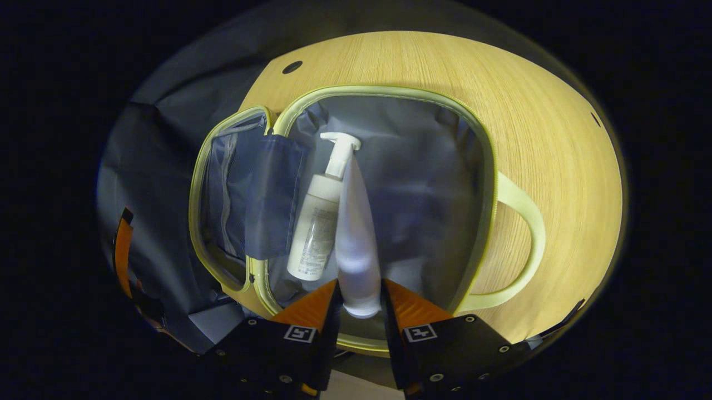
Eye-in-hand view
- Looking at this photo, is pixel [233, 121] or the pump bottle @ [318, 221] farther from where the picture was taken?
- My answer is pixel [233, 121].
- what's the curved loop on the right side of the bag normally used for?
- carrying the bag
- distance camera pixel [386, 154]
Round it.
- That's 19 cm.
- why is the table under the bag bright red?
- it isn't red, it's a light wood color
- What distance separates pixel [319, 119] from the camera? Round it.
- I'd estimate 19 cm.
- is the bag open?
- yes, it's open
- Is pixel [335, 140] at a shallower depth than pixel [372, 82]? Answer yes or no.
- yes
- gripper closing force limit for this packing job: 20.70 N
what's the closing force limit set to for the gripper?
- the gripper's closing force limit is 20.70 N.
